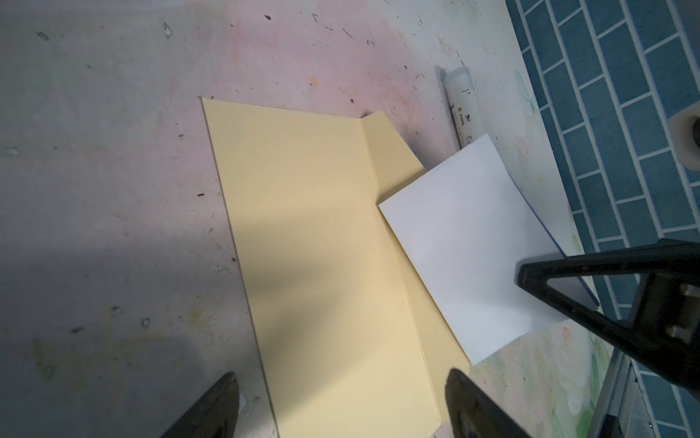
Which is farther away in this picture, pixel [377, 112] or pixel [587, 394]?
Answer:
pixel [587, 394]
What is the depth value of pixel [356, 163]? In millimetres, please.
Answer:
181
Please identify which of pixel [321, 393] and pixel [413, 399] is nearest the camera.
Answer:
pixel [321, 393]
Of pixel [185, 392] and pixel [539, 302], is the latter farther from the camera?
Answer:
yes
